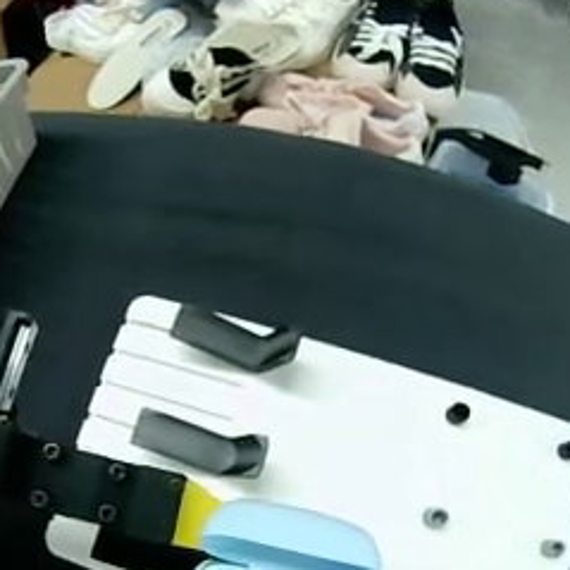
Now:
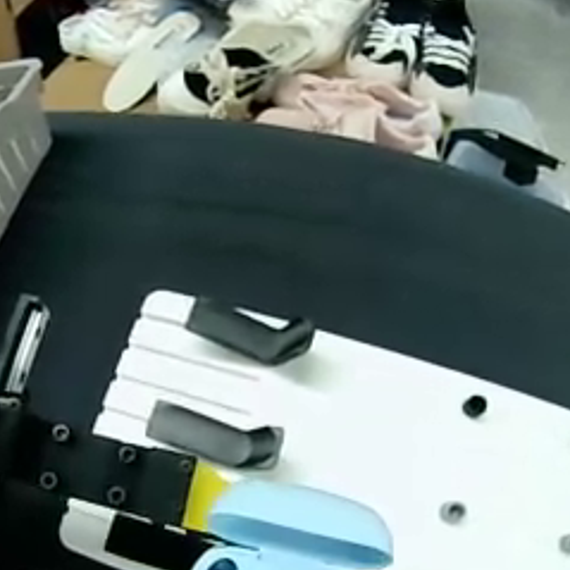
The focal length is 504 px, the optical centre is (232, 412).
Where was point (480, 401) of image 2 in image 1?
[463, 409]
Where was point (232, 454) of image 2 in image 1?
[217, 461]
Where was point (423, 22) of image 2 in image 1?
[411, 23]
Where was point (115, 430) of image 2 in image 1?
[102, 440]
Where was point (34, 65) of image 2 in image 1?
[20, 65]
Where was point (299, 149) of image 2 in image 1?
[282, 151]
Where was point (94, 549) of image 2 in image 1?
[84, 557]
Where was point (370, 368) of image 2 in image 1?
[355, 376]
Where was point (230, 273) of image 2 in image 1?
[214, 277]
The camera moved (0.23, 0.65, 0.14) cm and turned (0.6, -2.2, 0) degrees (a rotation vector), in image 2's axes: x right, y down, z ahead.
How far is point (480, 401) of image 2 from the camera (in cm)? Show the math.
Same point in image 1: (463, 409)
Lens distortion: too large to triangulate
Estimated depth ≈ 25.3 cm
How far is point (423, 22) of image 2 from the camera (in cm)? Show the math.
Same point in image 1: (411, 23)
Lens distortion: too large to triangulate
Estimated depth ≈ 59.0 cm
